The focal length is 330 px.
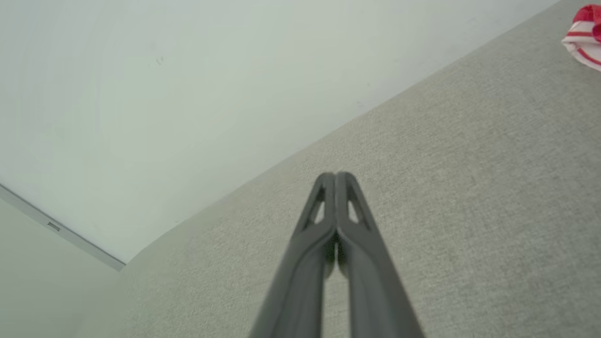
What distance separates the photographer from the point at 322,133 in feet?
2.350

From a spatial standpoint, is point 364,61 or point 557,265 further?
point 364,61

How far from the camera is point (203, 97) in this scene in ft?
2.360

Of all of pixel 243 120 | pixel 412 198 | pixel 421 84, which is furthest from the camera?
pixel 243 120

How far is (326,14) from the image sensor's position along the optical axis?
57.1 cm

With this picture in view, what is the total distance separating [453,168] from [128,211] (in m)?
0.992

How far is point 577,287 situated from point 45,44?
0.943 meters

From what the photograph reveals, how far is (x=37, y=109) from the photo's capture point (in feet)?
2.698

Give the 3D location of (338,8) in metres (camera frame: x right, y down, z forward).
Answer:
(0.067, -0.284, 0.561)

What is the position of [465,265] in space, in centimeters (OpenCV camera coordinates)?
(10.2, 6.0, 19.0)

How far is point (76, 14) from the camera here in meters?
0.662

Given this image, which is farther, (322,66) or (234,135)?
(234,135)

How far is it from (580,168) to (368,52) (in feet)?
1.544

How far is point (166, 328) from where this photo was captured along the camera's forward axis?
0.384 meters

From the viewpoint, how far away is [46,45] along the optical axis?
71.4 cm

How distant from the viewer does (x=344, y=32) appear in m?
0.582

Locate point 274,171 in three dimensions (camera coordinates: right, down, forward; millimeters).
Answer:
(-42, 4, 527)

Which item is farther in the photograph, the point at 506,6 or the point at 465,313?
the point at 506,6

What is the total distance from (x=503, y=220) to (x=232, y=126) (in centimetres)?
63.7

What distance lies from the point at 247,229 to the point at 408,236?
0.240 meters

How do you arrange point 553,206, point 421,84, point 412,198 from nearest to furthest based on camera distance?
1. point 553,206
2. point 412,198
3. point 421,84

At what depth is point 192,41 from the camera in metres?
0.648

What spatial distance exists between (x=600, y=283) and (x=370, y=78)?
538mm
